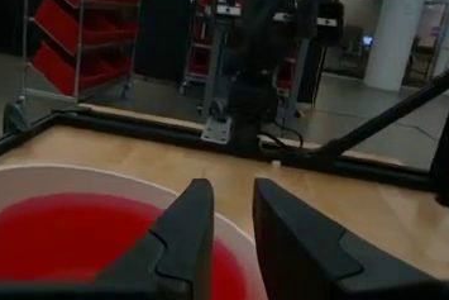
Check whether the white bowl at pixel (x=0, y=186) sits less than 10 centimeters away from the jaw tips. (yes/no) no
